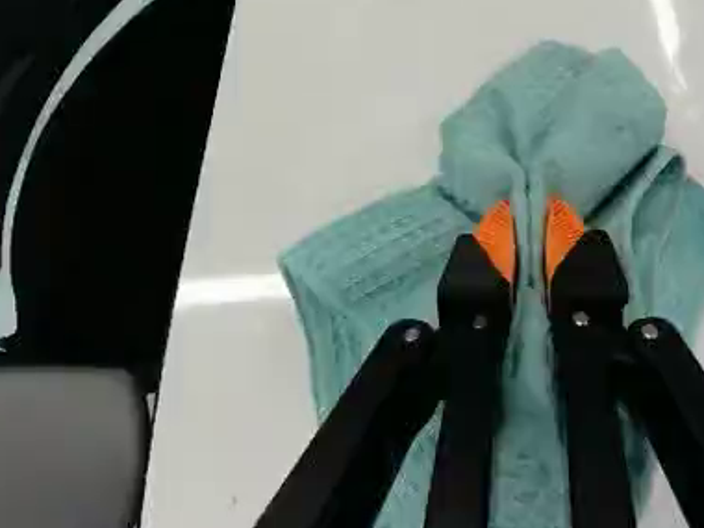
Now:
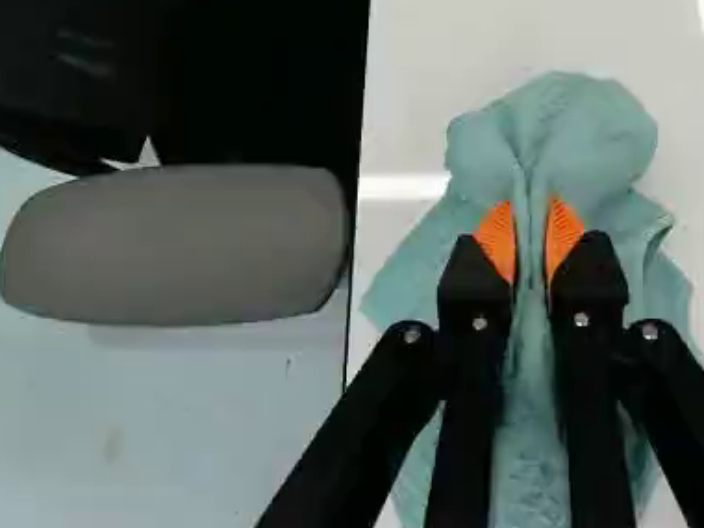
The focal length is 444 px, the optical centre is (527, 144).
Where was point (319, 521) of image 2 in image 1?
on the gripper
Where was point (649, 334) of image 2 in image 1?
on the gripper
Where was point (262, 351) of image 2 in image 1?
hidden
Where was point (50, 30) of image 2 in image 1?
out of view
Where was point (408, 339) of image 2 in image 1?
on the gripper
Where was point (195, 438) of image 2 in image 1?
out of view
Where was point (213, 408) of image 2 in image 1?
out of view
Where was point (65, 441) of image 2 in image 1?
out of view
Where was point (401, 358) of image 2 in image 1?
on the gripper
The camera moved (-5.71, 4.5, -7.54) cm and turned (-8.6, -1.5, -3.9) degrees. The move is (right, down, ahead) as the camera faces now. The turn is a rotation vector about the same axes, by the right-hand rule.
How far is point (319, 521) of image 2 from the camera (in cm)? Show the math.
In image 1: it moves with the camera, so can't triangulate
Estimated depth: about 8.2 cm
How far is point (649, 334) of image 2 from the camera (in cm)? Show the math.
In image 1: it moves with the camera, so can't triangulate
Estimated depth: about 12.2 cm
